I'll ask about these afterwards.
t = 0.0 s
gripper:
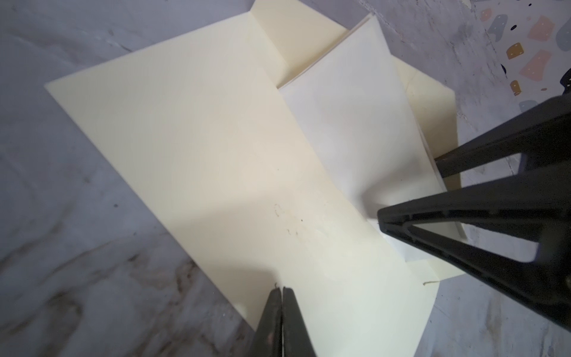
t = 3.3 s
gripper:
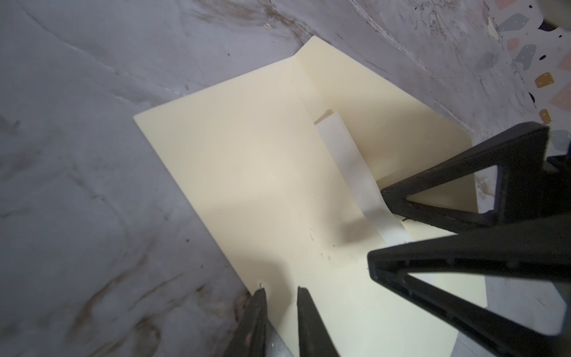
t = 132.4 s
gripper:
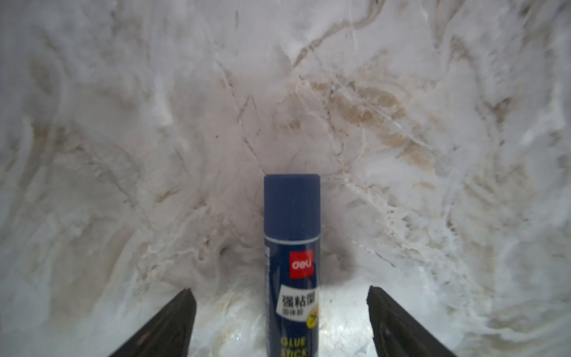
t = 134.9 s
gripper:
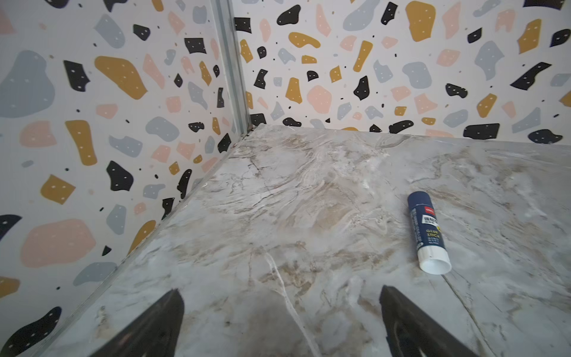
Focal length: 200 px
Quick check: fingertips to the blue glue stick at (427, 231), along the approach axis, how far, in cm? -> About 10.8 centimetres
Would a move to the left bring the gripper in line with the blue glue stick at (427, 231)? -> No
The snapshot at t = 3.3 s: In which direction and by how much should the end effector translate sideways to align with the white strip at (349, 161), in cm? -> Right: 4.8 centimetres
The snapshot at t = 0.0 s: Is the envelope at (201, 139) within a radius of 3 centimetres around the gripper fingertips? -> No
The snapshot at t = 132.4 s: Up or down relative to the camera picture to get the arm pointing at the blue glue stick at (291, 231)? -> Up
